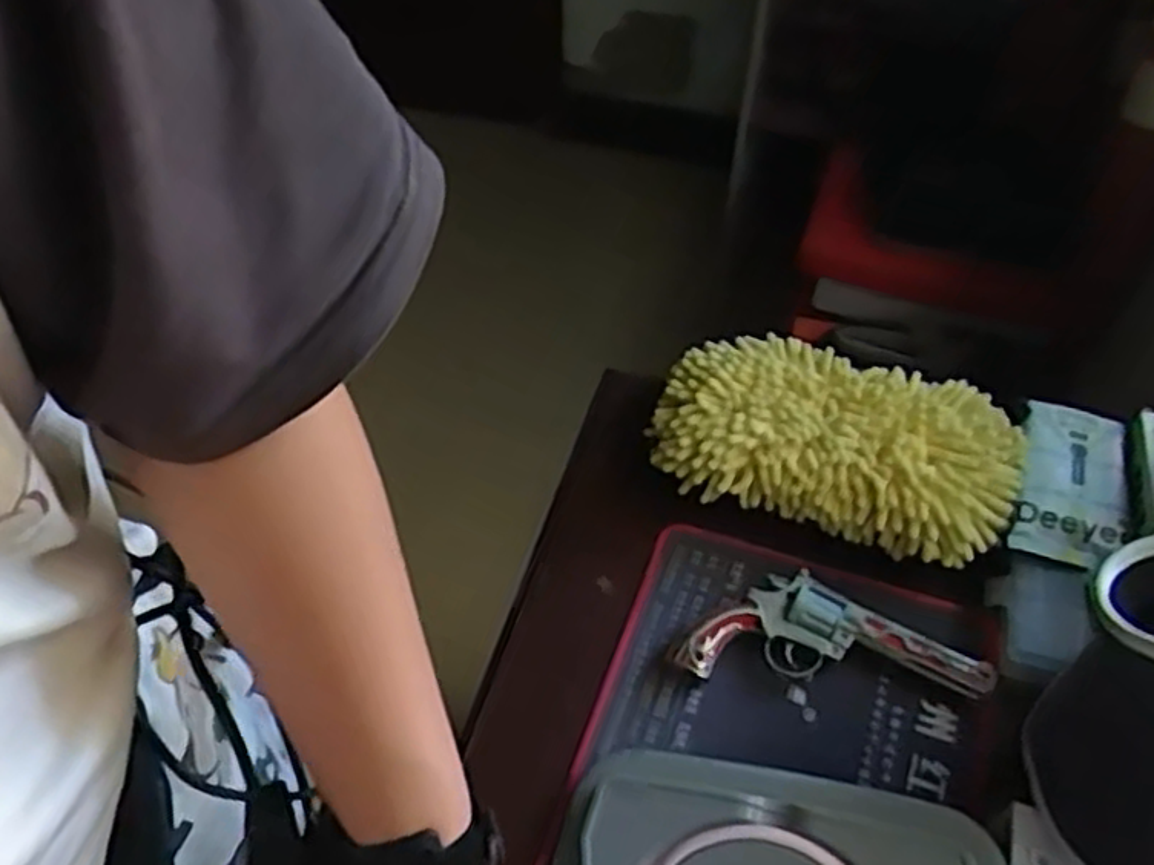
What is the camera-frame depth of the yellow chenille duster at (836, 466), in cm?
73.0
